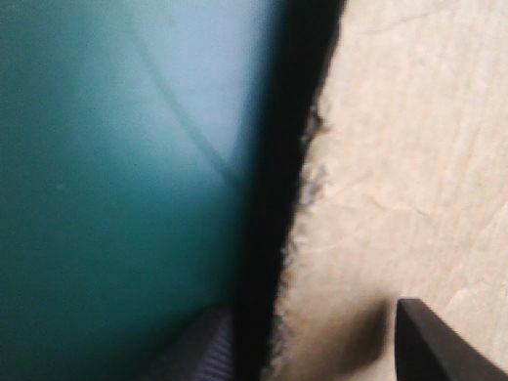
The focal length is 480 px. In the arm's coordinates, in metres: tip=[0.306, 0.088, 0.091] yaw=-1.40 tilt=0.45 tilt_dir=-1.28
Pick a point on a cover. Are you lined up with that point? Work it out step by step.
Cover: at (97, 196)
Where the gripper would land: (315, 337)
Offset right in the picture ≈ -0.043 m
Offset up in the picture ≈ 0.040 m
Picture right, in the arm's axes = (cos(yaw), sin(yaw)) = (cos(-1.40), sin(-1.40)) = (0.170, -0.985)
Picture up, in the arm's axes = (-sin(yaw), cos(yaw)) = (0.985, 0.170)
Move = offset right · picture right + offset up · picture up = -0.043 · (0.170, -0.985) + 0.040 · (0.985, 0.170) = (0.032, 0.049) m
Goal = tip + move = (0.306, 0.088) + (0.032, 0.049) = (0.338, 0.137) m
Length of the move = √(0.032² + 0.049²) = 0.059 m
Lined up (within 0.02 m)? 0.059 ≥ 0.02, so no
